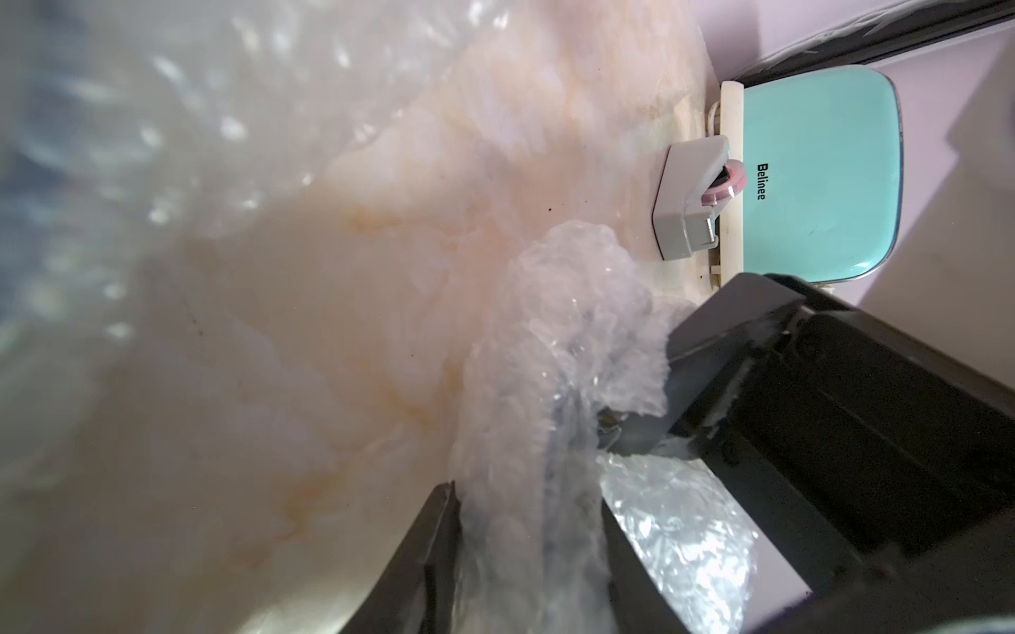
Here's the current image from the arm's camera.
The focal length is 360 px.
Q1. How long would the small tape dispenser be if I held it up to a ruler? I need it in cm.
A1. 11.5 cm.

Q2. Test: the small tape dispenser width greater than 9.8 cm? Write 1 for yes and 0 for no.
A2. 0

